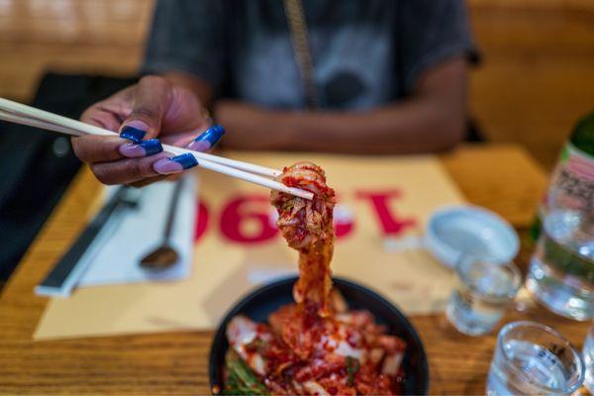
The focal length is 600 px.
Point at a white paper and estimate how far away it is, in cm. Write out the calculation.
Pixel: (146, 239)
Edge pixels: (78, 286), (195, 194)
Span in the image = sqrt((195 - 78)^2 + (286 - 194)^2) = 149 px
Real span ≈ 13.1 cm
Distance from the camera = focal length * real span / span in the image = 600 * 13.1 / 149 = 52.8 cm
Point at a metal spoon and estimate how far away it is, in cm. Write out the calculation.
Pixel: (164, 247)
Edge pixels: (156, 269), (182, 178)
Span in the image = sqrt((182 - 156)^2 + (269 - 178)^2) = 95 px
Real span ≈ 7.9 cm
Distance from the camera = focal length * real span / span in the image = 600 * 7.9 / 95 = 49.9 cm
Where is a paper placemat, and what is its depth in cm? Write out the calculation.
Pixel: (265, 256)
Edge pixels: (40, 322), (461, 197)
Span in the image = sqrt((461 - 40)^2 + (322 - 197)^2) = 439 px
Real span ≈ 39.0 cm
Distance from the camera = focal length * real span / span in the image = 600 * 39.0 / 439 = 53.3 cm
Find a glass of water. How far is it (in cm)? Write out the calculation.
Pixel: (481, 293)
Edge pixels: (459, 331), (500, 260)
Span in the image = sqrt((500 - 459)^2 + (331 - 260)^2) = 82 px
Real span ≈ 6.4 cm
Distance from the camera = focal length * real span / span in the image = 600 * 6.4 / 82 = 46.8 cm
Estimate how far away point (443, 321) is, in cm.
48.1
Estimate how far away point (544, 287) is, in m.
0.503
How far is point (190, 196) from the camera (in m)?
0.585
